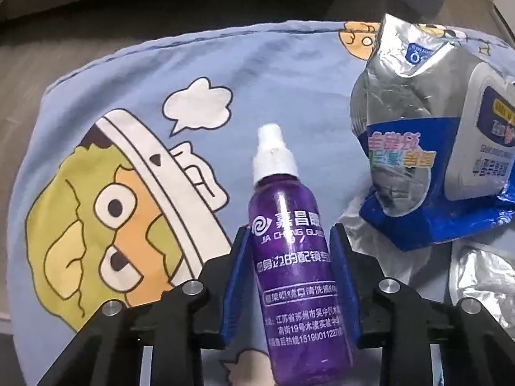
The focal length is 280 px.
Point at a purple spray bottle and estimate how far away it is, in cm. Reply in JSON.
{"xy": [308, 348], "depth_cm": 8.4}
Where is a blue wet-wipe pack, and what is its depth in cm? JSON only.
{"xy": [449, 134], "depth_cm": 9.2}
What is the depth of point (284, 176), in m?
0.123
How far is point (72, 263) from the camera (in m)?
0.114
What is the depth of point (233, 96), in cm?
17.2
